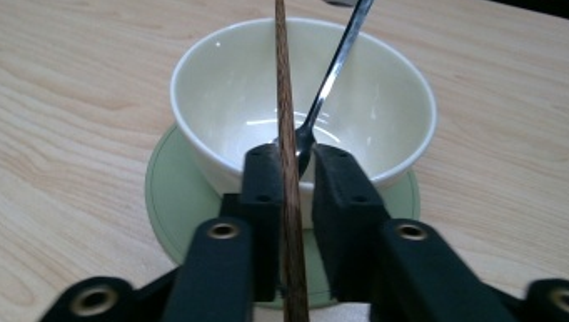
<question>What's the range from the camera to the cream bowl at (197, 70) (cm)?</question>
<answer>18.1 cm</answer>
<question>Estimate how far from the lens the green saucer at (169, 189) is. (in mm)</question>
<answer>202 mm</answer>
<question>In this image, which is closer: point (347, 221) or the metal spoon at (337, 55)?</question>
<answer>Point (347, 221)</answer>
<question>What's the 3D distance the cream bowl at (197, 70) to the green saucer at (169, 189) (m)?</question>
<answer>0.068 m</answer>
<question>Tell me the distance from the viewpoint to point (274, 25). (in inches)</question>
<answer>8.1 in</answer>
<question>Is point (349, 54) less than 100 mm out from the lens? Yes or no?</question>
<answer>No</answer>
